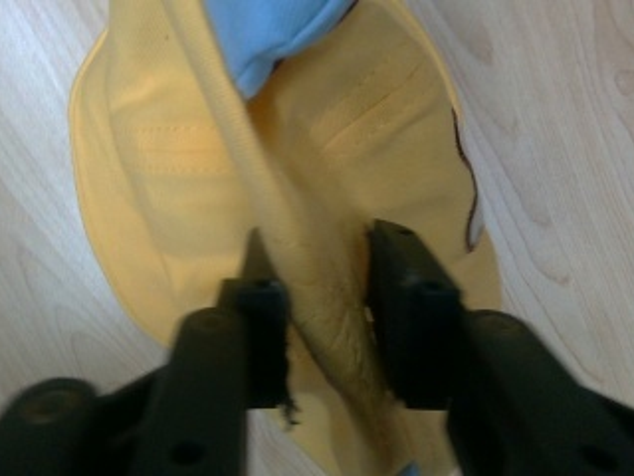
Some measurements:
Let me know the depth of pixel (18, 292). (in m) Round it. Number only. 0.19
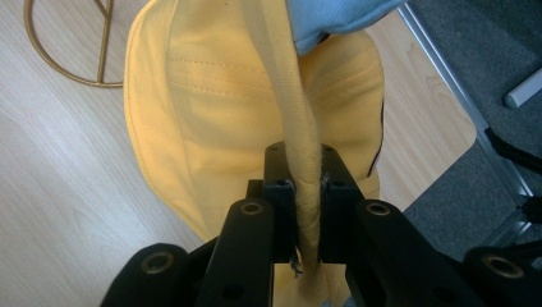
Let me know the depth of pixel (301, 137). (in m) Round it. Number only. 0.08
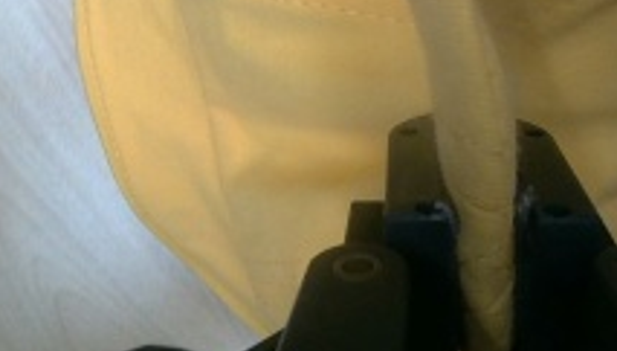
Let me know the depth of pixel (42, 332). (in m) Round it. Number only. 0.26
